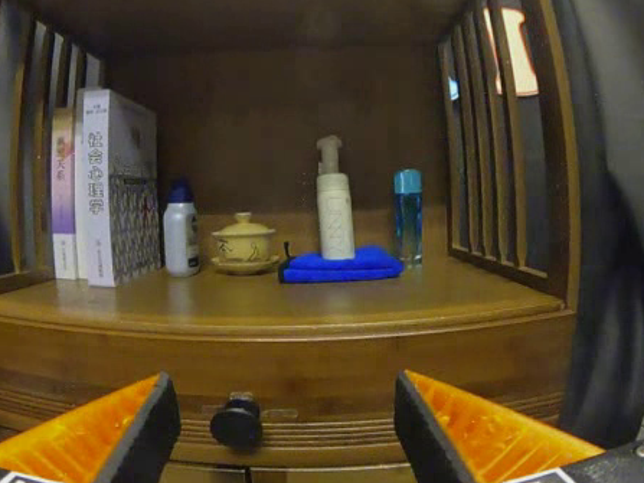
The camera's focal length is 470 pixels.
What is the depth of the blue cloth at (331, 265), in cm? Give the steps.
True span ≈ 13.4 cm
Edges: (280, 270), (398, 260)
Span in the image = √((398 - 280)² + (270 - 260)²) = 118 px
Distance from the camera = focal length · true span / span in the image = 470 · 13.4 / 118 = 53.4 cm
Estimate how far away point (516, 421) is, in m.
0.096
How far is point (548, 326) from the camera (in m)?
0.321
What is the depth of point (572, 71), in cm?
123.1
